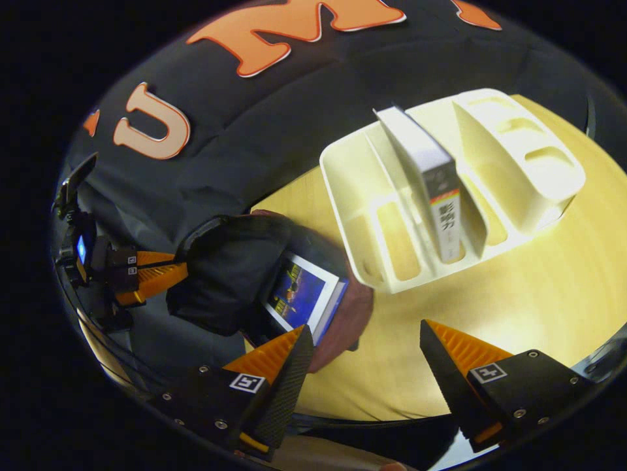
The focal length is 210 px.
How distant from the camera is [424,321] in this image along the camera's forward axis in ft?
0.40

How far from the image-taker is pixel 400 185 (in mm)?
374

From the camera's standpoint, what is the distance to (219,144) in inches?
18.31

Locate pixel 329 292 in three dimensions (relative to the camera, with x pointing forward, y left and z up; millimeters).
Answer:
(322, -23, -102)

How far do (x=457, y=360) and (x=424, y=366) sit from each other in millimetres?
264

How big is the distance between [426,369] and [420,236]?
0.27m

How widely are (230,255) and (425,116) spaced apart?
37.4 cm

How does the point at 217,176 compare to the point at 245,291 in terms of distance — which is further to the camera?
the point at 217,176

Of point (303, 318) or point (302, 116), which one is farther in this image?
point (302, 116)

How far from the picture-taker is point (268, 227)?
1.004 feet

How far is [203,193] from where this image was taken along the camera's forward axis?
63.4cm

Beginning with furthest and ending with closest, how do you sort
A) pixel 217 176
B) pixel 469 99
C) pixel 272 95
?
pixel 217 176 → pixel 272 95 → pixel 469 99

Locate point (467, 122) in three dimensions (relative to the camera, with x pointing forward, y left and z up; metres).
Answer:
(0.211, -0.221, 0.204)

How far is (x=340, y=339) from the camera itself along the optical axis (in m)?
0.33

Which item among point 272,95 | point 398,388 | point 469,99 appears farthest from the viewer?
point 272,95

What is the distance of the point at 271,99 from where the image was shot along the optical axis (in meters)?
0.37

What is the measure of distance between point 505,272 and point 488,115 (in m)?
0.30

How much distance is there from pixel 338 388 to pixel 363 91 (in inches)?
27.97

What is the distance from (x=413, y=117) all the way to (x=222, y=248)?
35.3cm

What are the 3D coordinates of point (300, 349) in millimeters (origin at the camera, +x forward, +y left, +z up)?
(112, 12, -79)

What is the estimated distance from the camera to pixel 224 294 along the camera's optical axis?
29.7 cm

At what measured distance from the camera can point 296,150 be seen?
54.7 cm

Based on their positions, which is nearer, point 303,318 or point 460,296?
point 460,296
